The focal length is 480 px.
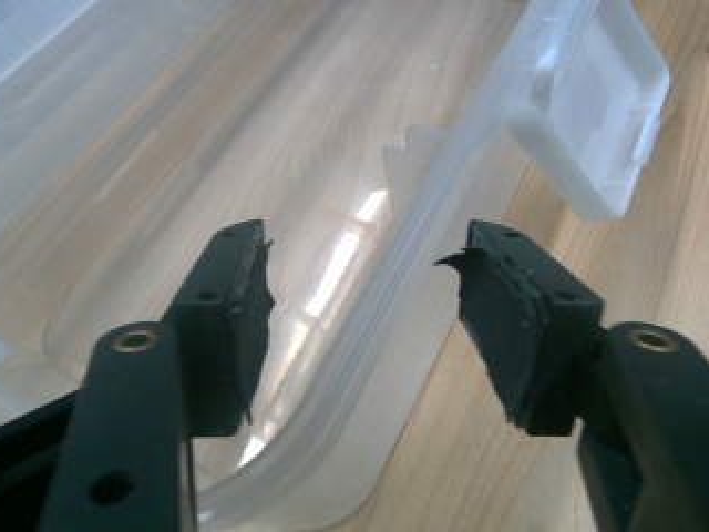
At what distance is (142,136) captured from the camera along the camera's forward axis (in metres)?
0.281

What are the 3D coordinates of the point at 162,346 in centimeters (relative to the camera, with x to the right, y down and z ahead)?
(-2.9, 1.2, 7.2)

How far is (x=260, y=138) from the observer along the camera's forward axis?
0.263 meters

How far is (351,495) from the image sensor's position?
0.165m

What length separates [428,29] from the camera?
11.39 inches

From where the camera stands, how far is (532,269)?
0.283 ft

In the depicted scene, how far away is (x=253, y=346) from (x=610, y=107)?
0.137 metres

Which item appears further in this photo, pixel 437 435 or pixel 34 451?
pixel 437 435

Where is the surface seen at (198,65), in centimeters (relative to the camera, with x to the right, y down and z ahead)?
(-10.2, -13.1, 31.0)

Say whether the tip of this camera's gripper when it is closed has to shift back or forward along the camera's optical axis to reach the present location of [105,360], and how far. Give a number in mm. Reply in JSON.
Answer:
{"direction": "back", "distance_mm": 43}

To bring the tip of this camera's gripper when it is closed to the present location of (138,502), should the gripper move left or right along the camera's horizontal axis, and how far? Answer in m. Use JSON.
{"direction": "left", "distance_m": 0.027}

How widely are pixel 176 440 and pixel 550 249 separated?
17.8cm

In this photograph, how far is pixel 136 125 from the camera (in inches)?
11.34

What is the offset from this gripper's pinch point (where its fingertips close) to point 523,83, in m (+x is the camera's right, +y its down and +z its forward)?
(0.037, -0.047, 0.009)

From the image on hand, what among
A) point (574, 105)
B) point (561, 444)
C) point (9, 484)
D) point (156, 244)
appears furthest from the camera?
point (156, 244)

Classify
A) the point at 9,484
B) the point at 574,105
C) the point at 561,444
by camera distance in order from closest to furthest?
1. the point at 9,484
2. the point at 574,105
3. the point at 561,444

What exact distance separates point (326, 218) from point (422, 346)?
0.078 metres

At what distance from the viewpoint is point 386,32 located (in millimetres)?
295

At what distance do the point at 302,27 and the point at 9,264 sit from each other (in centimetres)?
22.6

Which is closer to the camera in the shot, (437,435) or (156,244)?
(437,435)

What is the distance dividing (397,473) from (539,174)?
0.469ft

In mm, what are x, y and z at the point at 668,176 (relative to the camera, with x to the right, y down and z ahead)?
(133, -38, 209)

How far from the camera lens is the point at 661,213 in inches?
7.88

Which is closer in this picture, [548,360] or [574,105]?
[548,360]

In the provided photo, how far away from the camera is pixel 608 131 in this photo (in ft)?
0.505

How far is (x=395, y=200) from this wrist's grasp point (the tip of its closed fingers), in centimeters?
12.0

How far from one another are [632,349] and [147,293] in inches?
8.01
